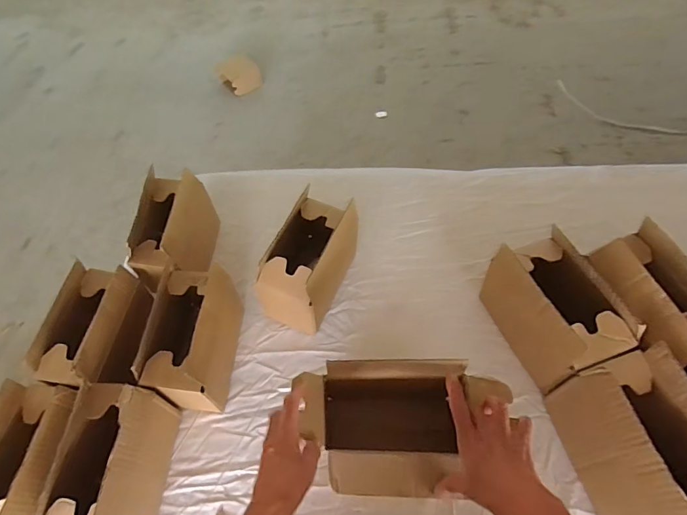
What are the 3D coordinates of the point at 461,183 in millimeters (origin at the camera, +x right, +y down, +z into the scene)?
(222, -141, 834)

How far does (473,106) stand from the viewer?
7.249ft

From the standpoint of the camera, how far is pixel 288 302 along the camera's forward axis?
0.71 metres

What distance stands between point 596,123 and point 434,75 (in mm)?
791

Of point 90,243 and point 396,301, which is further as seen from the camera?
point 90,243

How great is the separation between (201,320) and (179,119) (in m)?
1.80

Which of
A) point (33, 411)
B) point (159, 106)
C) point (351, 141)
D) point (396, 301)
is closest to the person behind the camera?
point (33, 411)

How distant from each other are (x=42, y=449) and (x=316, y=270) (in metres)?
0.40

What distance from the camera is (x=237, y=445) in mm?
626

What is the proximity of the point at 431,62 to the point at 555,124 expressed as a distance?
73.7cm

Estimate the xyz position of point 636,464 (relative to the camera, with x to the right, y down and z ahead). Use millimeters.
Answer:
(305, 217, 477)

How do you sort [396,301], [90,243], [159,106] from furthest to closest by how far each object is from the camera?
1. [159,106]
2. [90,243]
3. [396,301]

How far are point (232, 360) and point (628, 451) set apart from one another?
0.52 meters

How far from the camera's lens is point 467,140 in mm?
2062

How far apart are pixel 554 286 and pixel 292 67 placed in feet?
6.70

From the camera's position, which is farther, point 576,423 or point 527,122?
point 527,122

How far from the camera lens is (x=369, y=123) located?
2.02m

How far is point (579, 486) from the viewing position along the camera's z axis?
587 millimetres

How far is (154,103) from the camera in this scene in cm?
215.3

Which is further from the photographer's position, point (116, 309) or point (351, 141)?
point (351, 141)

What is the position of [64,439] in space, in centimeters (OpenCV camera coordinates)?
(-33.5, 21.9, 48.8)

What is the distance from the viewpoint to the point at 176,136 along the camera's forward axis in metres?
2.00

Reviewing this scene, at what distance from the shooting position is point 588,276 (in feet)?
1.95
